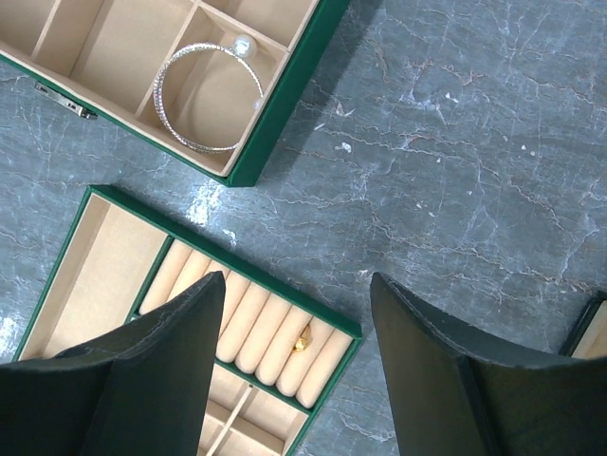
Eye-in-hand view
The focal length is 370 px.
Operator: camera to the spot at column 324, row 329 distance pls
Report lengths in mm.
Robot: Maybe 253 millimeters.
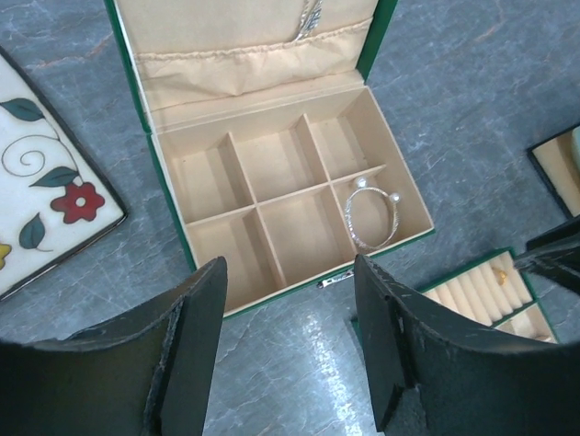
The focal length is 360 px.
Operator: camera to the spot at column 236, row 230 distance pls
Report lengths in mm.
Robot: Maybe 360 millimeters.
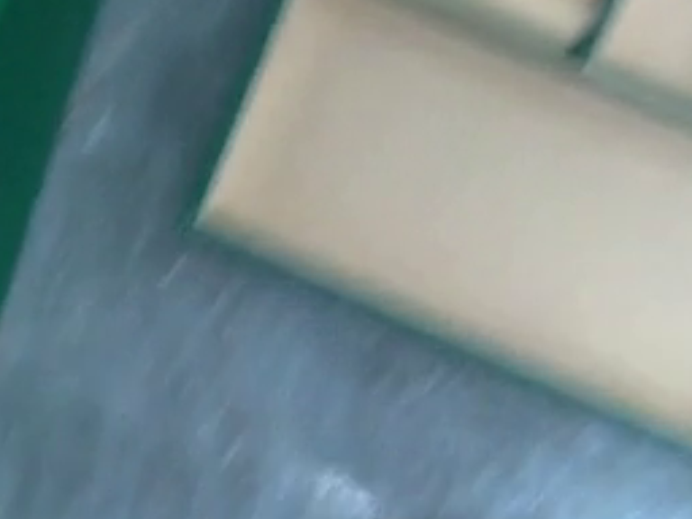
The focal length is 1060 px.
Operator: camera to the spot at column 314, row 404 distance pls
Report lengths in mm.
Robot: Maybe 266 millimeters.
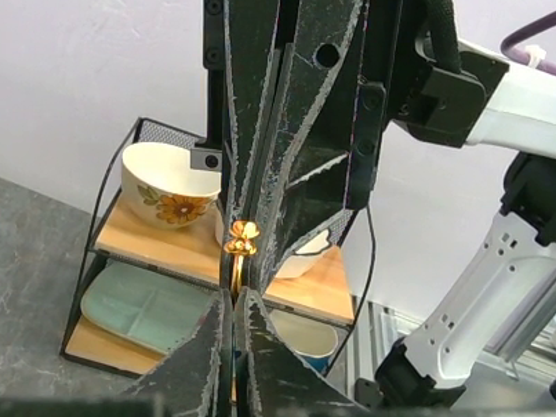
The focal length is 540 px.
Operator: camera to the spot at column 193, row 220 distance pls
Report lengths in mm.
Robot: Maybe 585 millimeters.
